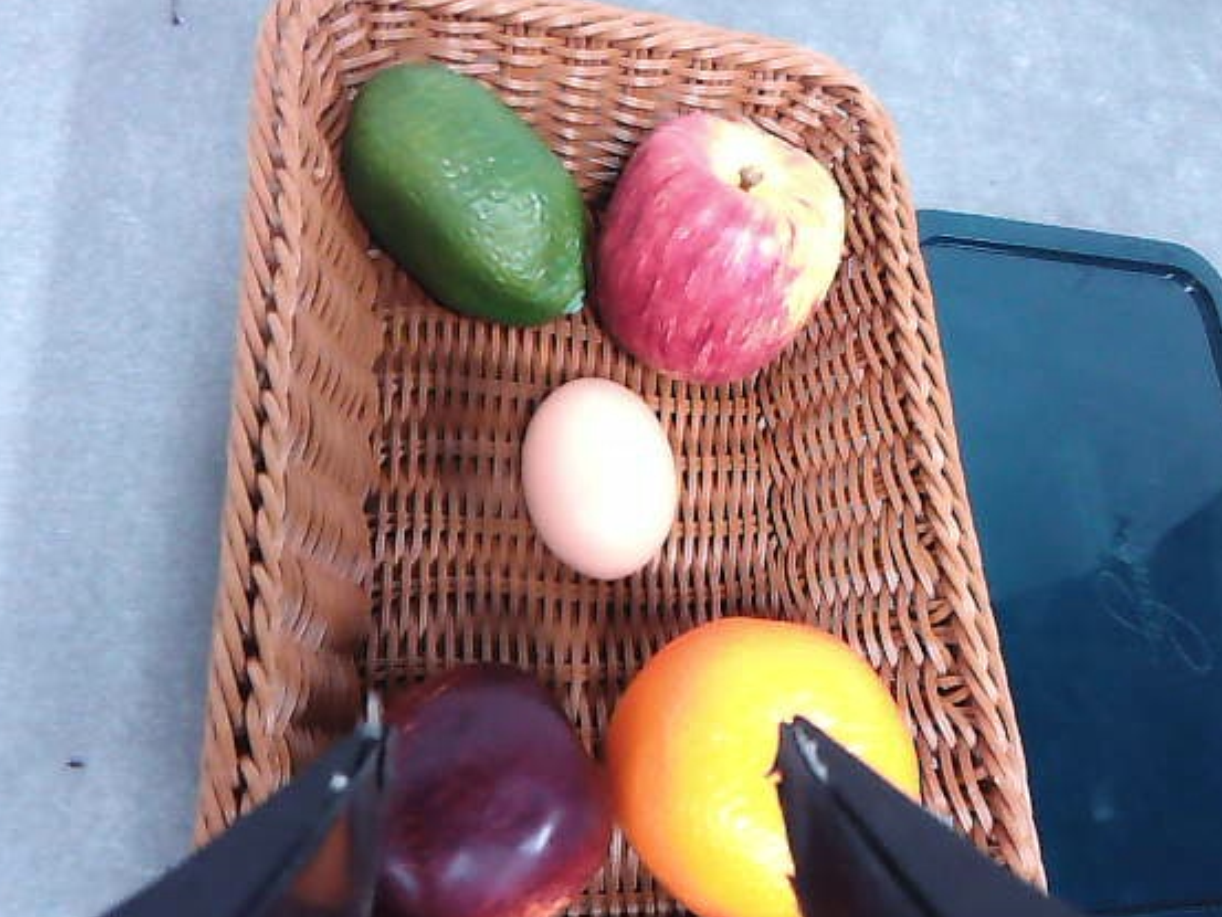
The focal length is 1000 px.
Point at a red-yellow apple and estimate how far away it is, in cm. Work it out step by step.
Position in the image: (714, 239)
Opposite edges: (657, 367), (772, 136)
Size in pixels = sqrt((772 - 657)^2 + (367 - 136)^2) = 258 px
Actual size ≈ 7.6 cm
Distance = focal length * actual size / size in pixels = 1000 * 7.6 / 258 = 29.5 cm
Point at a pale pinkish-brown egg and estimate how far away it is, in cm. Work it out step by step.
Position in the image: (599, 476)
Opposite edges: (601, 378), (601, 580)
Size in pixels = 580 - 378 = 202 px
Actual size ≈ 5.8 cm
Distance = focal length * actual size / size in pixels = 1000 * 5.8 / 202 = 28.7 cm
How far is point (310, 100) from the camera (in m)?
0.281
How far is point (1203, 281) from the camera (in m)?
0.433
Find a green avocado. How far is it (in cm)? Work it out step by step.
Position in the image: (467, 188)
Opposite edges: (357, 93), (580, 305)
Size in pixels = sqrt((580 - 357)^2 + (305 - 93)^2) = 308 px
Actual size ≈ 8.7 cm
Distance = focal length * actual size / size in pixels = 1000 * 8.7 / 308 = 28.2 cm
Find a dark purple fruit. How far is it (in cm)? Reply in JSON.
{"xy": [489, 816], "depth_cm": 21.4}
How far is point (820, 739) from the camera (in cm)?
12.0
